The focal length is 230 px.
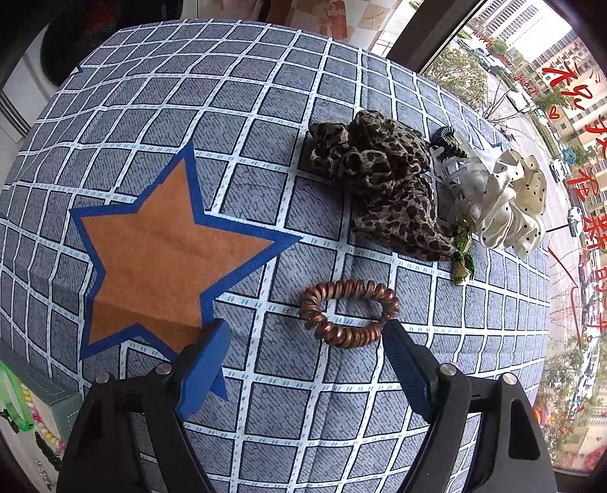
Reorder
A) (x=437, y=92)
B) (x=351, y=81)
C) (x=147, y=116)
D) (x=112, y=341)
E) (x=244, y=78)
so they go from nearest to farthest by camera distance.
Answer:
(x=112, y=341) → (x=147, y=116) → (x=244, y=78) → (x=351, y=81) → (x=437, y=92)

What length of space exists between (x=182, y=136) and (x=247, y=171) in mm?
57

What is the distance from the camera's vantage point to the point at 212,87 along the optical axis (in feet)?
0.468

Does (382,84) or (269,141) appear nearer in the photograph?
(269,141)

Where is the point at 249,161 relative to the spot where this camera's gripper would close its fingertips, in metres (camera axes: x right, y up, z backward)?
(-0.036, 0.097, -0.008)

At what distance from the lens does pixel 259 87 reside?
0.503 feet

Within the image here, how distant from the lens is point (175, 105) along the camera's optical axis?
0.132 metres

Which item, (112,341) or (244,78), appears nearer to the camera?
(112,341)

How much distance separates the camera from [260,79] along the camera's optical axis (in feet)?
0.511

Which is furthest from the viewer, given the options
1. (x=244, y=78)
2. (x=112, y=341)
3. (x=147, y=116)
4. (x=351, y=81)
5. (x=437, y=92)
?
(x=437, y=92)

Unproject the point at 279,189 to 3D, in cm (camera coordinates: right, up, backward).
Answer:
(-1.6, 4.3, -14.0)

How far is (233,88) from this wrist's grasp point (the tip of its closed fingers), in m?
0.184

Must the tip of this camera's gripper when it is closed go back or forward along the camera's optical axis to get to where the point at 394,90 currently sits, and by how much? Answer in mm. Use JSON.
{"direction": "forward", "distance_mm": 65}

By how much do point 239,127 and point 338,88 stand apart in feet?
0.358

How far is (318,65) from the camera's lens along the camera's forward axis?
17.8 cm

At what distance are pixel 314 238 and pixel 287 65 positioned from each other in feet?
0.582

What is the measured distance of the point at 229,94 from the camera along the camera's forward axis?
0.145m

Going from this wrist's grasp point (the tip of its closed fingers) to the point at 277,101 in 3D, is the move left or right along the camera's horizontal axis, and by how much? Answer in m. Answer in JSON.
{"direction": "left", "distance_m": 0.022}

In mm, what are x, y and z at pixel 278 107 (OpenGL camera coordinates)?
(-21, 117, -153)

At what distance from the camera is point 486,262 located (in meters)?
0.179

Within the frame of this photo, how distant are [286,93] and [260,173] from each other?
3.45 inches

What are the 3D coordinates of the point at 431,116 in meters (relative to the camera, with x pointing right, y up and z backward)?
(0.143, 0.162, -0.202)

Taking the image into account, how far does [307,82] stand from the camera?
16.8 cm

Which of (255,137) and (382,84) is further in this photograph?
(382,84)

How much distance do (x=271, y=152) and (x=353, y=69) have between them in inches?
6.35

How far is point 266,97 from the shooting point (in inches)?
6.01

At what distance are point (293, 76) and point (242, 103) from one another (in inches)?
2.49
